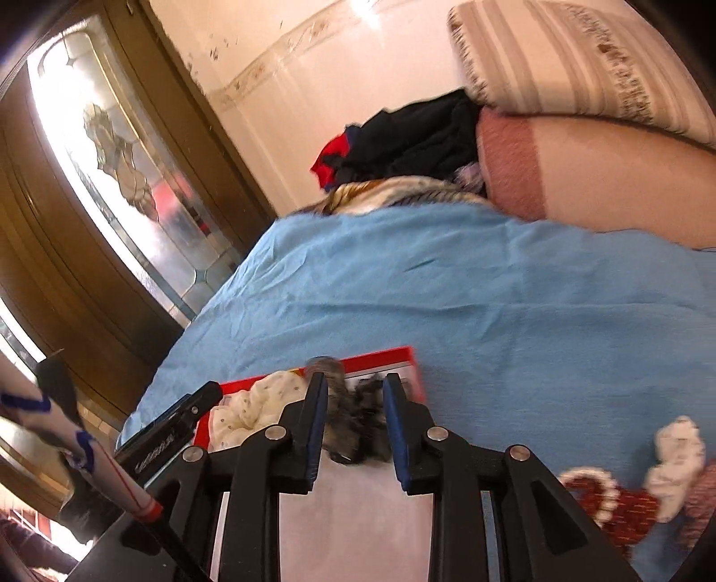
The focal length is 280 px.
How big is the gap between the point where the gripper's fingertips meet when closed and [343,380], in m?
0.08

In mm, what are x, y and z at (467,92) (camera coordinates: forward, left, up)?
(311, -183, 348)

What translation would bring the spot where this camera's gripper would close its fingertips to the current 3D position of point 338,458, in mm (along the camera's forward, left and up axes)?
(53, 12, -74)

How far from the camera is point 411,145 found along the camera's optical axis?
1.633 feet

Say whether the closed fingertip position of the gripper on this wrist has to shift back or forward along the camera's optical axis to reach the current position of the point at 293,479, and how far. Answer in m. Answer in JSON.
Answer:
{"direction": "back", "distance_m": 0.067}

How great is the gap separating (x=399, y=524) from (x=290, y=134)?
106.0 cm

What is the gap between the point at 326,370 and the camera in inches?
8.23

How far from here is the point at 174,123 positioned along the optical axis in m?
0.65

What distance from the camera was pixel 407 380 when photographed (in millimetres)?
249

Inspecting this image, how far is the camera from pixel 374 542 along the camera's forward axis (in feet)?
0.51

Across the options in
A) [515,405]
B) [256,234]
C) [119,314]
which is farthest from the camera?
[256,234]

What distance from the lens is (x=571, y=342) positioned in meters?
0.20

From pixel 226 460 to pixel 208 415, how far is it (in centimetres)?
28.0

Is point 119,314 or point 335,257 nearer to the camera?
point 335,257

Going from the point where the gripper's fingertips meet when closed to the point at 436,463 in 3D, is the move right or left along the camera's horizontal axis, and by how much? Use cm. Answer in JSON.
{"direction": "right", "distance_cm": 2.2}

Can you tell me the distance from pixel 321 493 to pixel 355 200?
53.0 centimetres

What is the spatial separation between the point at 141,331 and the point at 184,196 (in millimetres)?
476

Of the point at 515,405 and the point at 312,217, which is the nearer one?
the point at 515,405

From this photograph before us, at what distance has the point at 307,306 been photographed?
1.343ft

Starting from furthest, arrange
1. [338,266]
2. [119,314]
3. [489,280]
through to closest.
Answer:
[119,314] > [338,266] > [489,280]

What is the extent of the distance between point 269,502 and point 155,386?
566 mm

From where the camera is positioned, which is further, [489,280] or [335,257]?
[335,257]

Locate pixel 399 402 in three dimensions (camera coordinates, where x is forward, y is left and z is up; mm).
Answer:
(96, -17, -34)

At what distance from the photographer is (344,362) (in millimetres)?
275

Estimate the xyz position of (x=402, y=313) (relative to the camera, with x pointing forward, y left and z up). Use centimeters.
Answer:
(32.5, -5.8, -0.5)

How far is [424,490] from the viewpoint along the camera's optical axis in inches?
2.50

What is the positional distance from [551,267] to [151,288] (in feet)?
3.30
